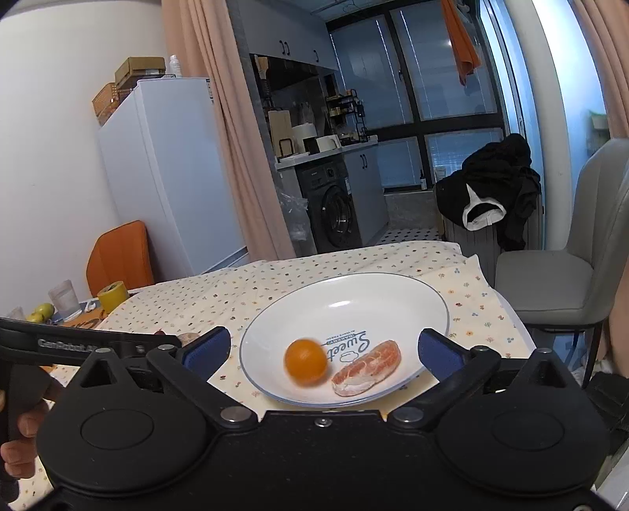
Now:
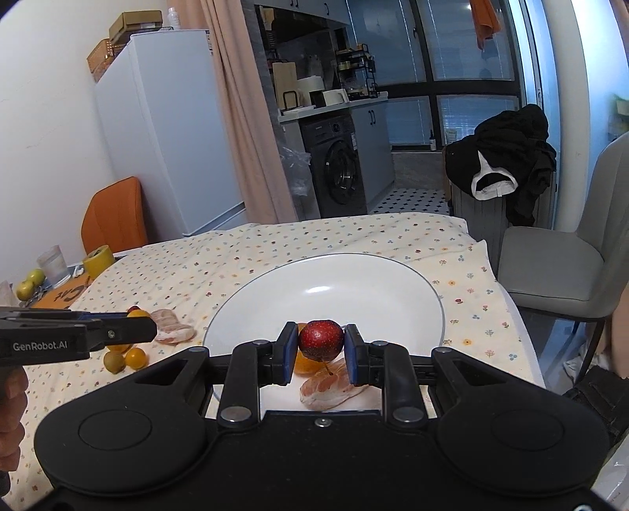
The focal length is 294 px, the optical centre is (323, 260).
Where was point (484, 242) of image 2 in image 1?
[475, 256]
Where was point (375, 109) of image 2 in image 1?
[366, 153]
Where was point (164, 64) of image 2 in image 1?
[168, 111]
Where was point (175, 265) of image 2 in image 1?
[194, 297]
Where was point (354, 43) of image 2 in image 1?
[342, 89]
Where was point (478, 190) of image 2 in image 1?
[469, 221]
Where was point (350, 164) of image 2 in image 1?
[345, 208]
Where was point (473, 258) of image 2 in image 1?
[467, 270]
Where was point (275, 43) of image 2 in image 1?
[270, 91]
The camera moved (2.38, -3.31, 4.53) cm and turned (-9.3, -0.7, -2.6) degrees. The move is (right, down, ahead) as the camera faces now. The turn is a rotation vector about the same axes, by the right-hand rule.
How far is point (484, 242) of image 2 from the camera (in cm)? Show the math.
Match in image 1: (475, 256)
Lens distortion: too large to triangulate
Depth by eye ~ 31.2 cm
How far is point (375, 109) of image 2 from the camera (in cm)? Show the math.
Match in image 1: (366, 153)
Lens distortion: too large to triangulate
Depth by eye ~ 222.6 cm
